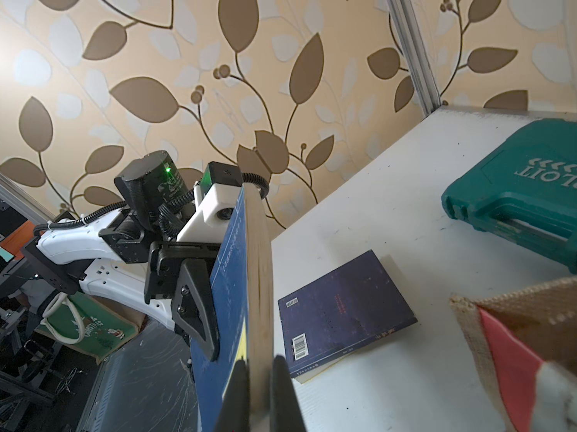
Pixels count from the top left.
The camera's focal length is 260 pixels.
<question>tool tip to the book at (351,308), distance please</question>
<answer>15 in</answer>
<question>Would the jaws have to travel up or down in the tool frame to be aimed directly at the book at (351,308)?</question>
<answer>down</answer>
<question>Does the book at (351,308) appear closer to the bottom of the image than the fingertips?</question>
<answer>no</answer>
